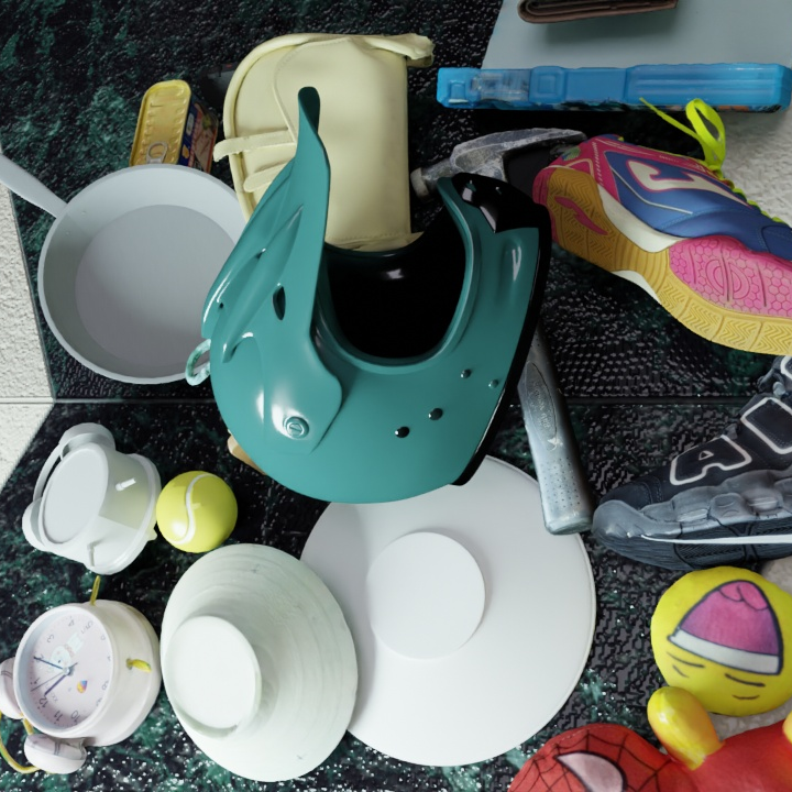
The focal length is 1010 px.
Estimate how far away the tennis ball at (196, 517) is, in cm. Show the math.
Endpoints: (196, 470), (196, 553)
Real span ≈ 6.7 cm
Span in the image = 553 - 470 = 83 px
Distance = focal length · real span / span in the image = 1010 · 6.7 / 83 = 81.5 cm
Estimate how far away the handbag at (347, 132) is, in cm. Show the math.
Endpoints: (215, 145), (407, 143)
Real span ≈ 15.8 cm
Span in the image = √((407 - 215)² + (145 - 143)²) = 192 px
Distance = focal length · real span / span in the image = 1010 · 15.8 / 192 = 83.1 cm
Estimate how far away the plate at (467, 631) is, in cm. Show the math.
Endpoints: (429, 492), (500, 755)
Real span ≈ 19.6 cm
Span in the image = √((500 - 429)² + (755 - 492)²) = 272 px
Distance = focal length · real span / span in the image = 1010 · 19.6 / 272 = 72.8 cm
